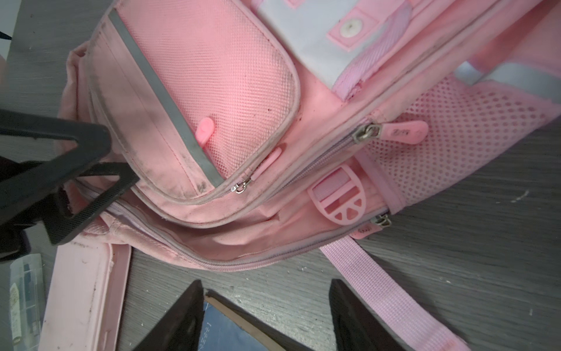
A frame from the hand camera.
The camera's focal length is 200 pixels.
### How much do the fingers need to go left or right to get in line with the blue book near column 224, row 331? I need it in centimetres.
Left by 4.1 centimeters.

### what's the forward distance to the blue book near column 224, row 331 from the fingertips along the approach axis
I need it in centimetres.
4.4 centimeters.

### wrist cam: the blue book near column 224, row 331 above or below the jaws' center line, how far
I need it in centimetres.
Down by 11.9 centimeters.

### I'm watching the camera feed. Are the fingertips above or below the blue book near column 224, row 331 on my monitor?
Above.

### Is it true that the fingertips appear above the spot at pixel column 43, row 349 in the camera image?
Yes.

